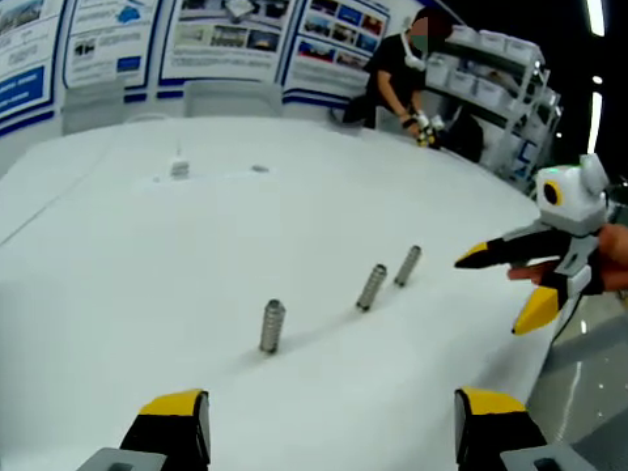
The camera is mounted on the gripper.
(1) Estimate the camera's range to the point at [263, 174]. Answer in centimetres.
Solution: ~54.3 cm
(2) What's the 3D distance the point at [186, 183] to the point at [192, 59], in centimetres?
Solution: ~179.8 cm
(3) depth from camera for the point at [386, 83]
Answer in centimetres.
Solution: ~135.7 cm
(4) What's the depth of the point at [499, 275] in this frame, in centimetres?
Solution: ~42.6 cm
(5) By how much does the camera's distance to the point at [192, 59] exceed its distance to the point at [506, 339], in centimetres?
Solution: ~131.0 cm
(6) How far is it from the point at [113, 121] over to the point at [263, 174], in centimetres?
Solution: ~155.3 cm
(7) Depth-wise, which is further back, the point at [113, 121] or the point at [186, 183]?
Solution: The point at [113, 121]
